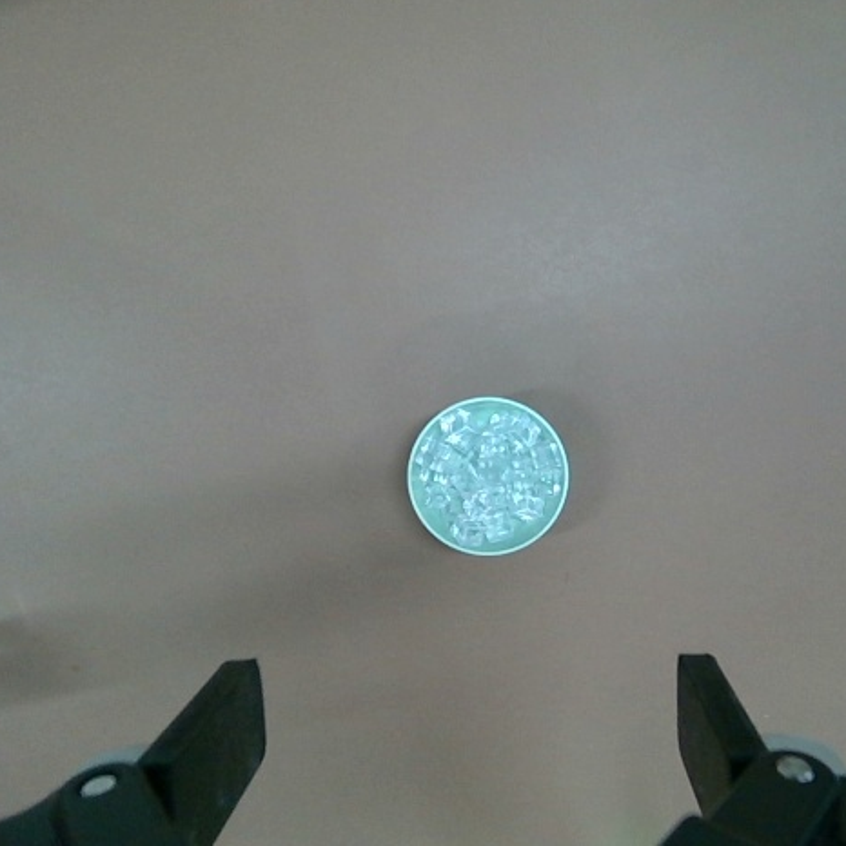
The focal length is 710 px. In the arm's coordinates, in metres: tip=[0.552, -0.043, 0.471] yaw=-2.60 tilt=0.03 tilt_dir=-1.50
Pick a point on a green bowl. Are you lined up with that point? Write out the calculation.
Green bowl: at (487, 460)
Going straight down, the gripper lands at: (493, 437)
Error right in the picture ~ -0.005 m
Error up in the picture ~ -0.020 m
Picture right, in the arm's axes = (cos(yaw), sin(yaw)) = (cos(-2.60), sin(-2.60)) = (-0.857, -0.516)
Picture up, in the arm's axes = (-sin(yaw), cos(yaw)) = (0.516, -0.857)
Move = error right * picture right + error up * picture up = -0.005 * (-0.857, -0.516) + (-0.020) * (0.516, -0.857) = (-0.006, 0.020) m
New position = tip + move = (0.552, -0.043) + (-0.006, 0.020) = (0.546, -0.023) m
Length of the move = sqrt((-0.006)**2 + 0.020**2) = 0.021 m
Lined up (within 0.02 m)? 0.021 >= 0.02, so no
